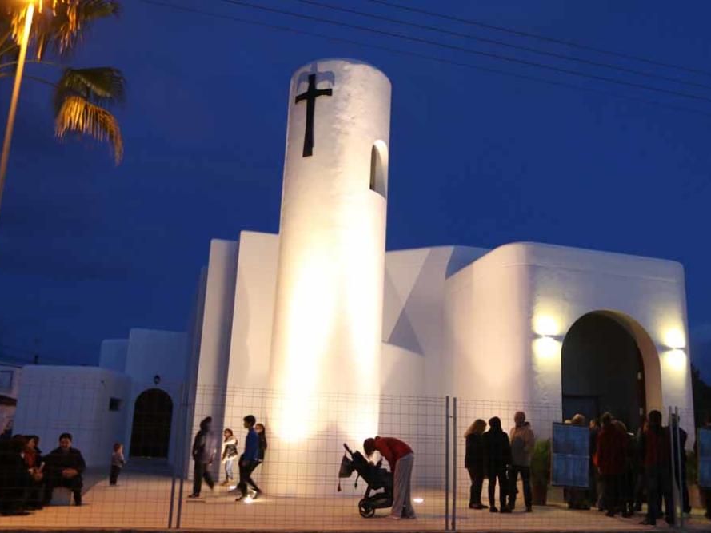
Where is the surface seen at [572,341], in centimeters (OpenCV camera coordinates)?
(527, 183, 1812)

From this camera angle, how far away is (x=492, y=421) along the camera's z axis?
11.0 meters

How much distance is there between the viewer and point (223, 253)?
1792 cm

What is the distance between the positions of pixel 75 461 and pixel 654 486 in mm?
8305

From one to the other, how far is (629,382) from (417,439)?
5.33 m

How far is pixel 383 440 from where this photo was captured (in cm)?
1050

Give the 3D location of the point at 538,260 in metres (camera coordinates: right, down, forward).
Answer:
(3.54, -0.12, 14.43)

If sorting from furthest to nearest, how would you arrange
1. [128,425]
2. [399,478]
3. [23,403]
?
1. [128,425]
2. [23,403]
3. [399,478]

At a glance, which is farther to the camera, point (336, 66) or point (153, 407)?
point (153, 407)

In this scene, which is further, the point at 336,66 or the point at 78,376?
the point at 78,376

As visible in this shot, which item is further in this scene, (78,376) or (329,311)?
(78,376)

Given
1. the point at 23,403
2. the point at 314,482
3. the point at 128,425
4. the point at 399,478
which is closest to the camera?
the point at 399,478

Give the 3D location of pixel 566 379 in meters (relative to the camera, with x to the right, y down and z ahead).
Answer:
(5.11, 2.75, 18.05)

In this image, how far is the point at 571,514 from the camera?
11.4m

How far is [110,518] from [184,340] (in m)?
18.3

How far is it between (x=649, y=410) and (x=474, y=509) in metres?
5.08

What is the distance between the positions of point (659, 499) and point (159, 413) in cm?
2067

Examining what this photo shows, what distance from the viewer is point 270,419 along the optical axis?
13849mm

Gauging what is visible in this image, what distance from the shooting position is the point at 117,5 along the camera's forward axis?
1148 centimetres

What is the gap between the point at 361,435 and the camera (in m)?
13.8

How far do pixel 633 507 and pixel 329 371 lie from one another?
18.2ft

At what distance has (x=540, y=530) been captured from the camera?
925cm

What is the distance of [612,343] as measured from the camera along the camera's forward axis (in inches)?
700
